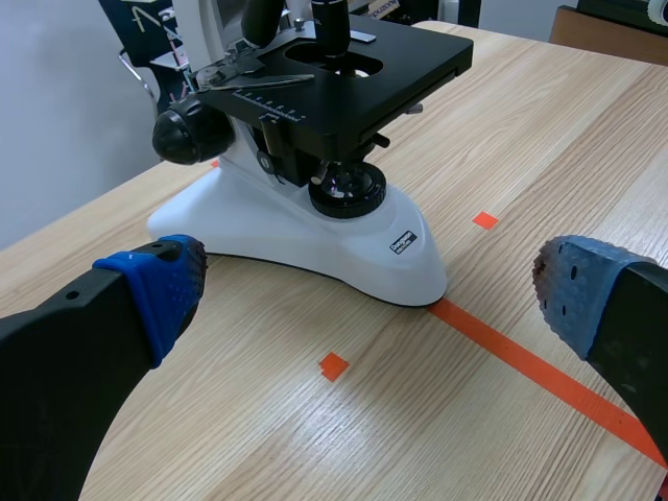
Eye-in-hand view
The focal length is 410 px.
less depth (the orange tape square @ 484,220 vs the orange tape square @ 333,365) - the orange tape square @ 333,365
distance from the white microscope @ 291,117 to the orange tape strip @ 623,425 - 293mm
